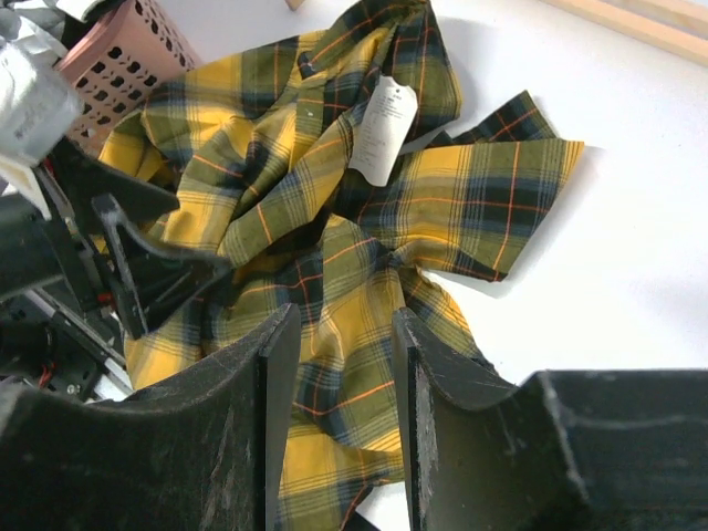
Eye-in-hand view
How far is the surface at (147,395) located from the surface at (374,478)?
(A) 128 in
(B) 28 in
(C) 60 in
(D) 13 in
(D) 13 in

Estimate the distance that separates the surface at (229,273) and the surface at (403,29).
(A) 23 in
(B) 5 in
(C) 50 in
(D) 11 in
(D) 11 in

Which is farther away in this picture, the surface at (374,478) or the surface at (147,395)?
(A) the surface at (147,395)
(B) the surface at (374,478)
(B) the surface at (374,478)

The surface at (403,29) nearer to the lens than the surface at (418,410)?
(A) No
(B) Yes
(A) No

How much is the distance from the surface at (453,84) to the surface at (418,410)?
(A) 10 in
(B) 15 in
(B) 15 in

Is the surface at (453,84) less than 40 in away from where the picture was taken?
(A) Yes
(B) No
(A) Yes

